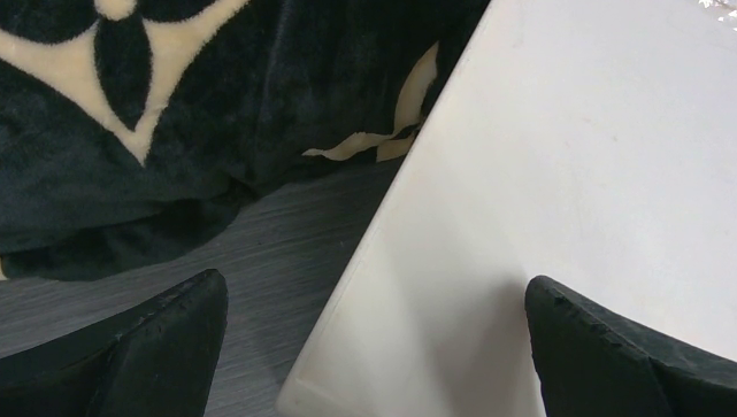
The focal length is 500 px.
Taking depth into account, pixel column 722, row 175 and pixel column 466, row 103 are 10.0 cm apart.
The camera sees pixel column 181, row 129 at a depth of 26.9 cm.
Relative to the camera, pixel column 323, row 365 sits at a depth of 13.3 cm.
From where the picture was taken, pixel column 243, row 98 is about 27.2 cm away.
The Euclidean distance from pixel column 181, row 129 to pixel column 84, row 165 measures 5.3 cm.
